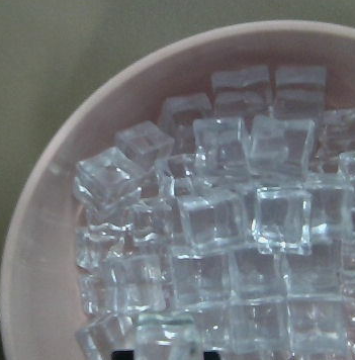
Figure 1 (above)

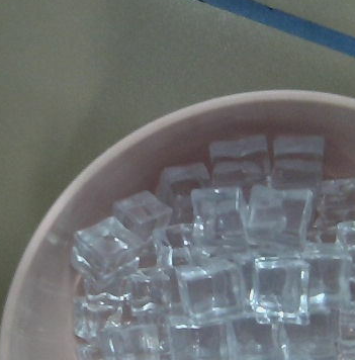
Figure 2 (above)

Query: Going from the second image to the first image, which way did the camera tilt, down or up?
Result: down
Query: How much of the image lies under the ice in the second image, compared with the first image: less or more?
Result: less
